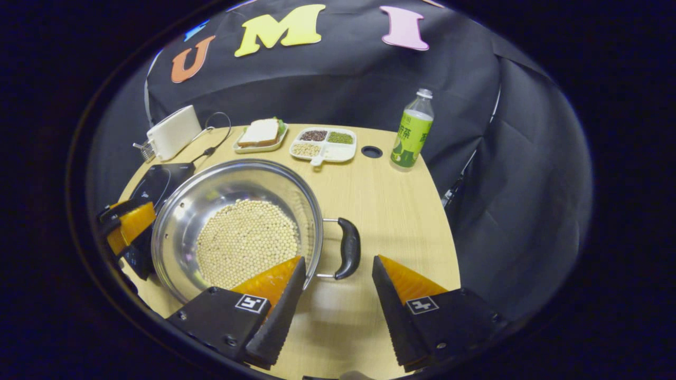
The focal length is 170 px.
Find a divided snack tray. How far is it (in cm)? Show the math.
Location: (336, 152)
Edge pixels: (290, 146), (356, 146)
Apparent size = 356 - 290 = 66 px
Physical size ≈ 16.4 cm
Depth = focal length · physical size / apparent size = 170 · 16.4 / 66 = 42.2 cm
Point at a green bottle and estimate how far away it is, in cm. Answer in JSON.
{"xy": [419, 114], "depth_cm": 26.0}
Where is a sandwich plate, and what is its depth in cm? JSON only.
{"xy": [273, 146], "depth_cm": 39.6}
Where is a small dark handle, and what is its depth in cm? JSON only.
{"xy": [350, 244], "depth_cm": 16.5}
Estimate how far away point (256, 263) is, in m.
0.212
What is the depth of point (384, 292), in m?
0.099
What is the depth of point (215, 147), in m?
0.415
